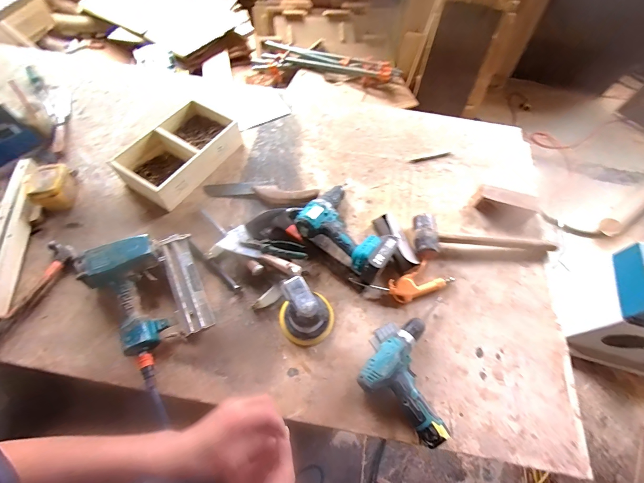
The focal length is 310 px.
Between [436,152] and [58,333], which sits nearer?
[58,333]

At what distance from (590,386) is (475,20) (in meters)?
1.937

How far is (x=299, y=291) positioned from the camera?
2.056ft

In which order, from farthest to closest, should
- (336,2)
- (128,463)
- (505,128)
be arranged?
1. (336,2)
2. (505,128)
3. (128,463)

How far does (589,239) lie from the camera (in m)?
1.786

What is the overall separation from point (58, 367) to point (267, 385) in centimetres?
43.1

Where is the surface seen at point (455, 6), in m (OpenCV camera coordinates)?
(0.716, -1.261, 1.651)

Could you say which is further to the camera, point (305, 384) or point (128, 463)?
point (305, 384)

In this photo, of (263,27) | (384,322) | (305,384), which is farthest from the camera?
(263,27)

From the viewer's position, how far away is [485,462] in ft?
4.218

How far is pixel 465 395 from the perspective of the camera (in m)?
0.631

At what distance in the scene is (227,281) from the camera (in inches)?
28.60

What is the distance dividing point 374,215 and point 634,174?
7.620 ft

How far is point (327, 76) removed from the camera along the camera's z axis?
77.07 inches

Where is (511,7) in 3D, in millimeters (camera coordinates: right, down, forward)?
(1077, -1328, 1749)

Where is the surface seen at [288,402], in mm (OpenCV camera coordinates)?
(-66, 318, 610)

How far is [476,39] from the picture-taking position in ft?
5.652

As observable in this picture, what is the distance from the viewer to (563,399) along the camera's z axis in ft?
2.111

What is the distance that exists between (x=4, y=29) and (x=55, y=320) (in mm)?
1980

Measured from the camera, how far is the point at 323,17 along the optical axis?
203.0 centimetres

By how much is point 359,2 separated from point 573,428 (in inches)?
100.85

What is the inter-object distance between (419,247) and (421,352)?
24.1 cm
